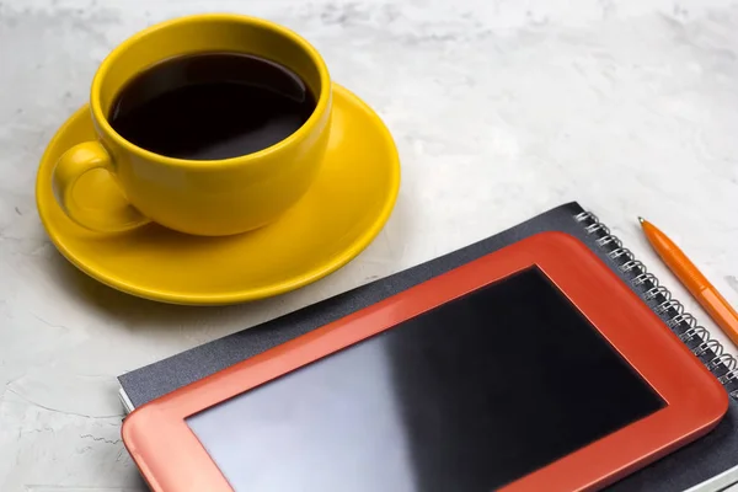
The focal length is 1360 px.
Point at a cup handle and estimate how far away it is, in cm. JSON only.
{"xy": [71, 176], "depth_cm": 52.3}
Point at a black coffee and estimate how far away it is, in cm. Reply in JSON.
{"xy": [212, 107], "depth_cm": 55.6}
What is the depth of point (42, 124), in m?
0.619
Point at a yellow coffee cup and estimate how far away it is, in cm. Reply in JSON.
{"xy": [198, 178], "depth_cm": 51.5}
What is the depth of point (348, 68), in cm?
66.1
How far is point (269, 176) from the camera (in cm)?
52.5
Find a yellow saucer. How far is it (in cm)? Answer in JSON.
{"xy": [240, 256], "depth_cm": 55.4}
